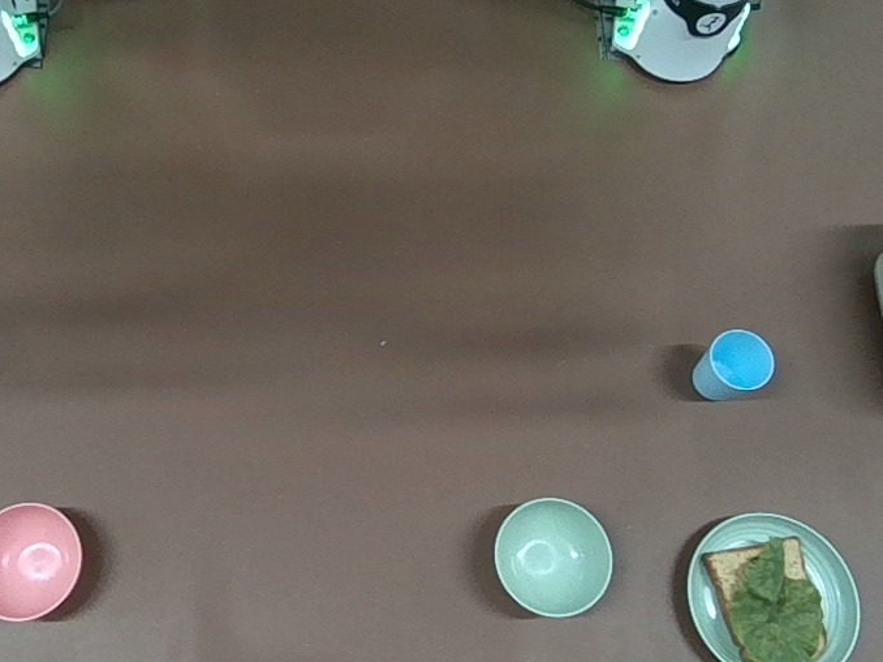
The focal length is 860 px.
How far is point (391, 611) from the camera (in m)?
1.01
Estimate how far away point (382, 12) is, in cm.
129.3
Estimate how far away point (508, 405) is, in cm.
109.4
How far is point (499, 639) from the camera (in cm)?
99.7
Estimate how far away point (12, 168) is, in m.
1.24
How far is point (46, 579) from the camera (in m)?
1.03
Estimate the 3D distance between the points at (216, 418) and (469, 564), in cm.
36.1
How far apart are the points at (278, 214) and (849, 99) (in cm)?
84.6
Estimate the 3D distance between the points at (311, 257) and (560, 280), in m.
0.34
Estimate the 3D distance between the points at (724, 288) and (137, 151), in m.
0.83
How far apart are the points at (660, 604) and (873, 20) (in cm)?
95.5
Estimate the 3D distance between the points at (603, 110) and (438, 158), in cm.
25.5
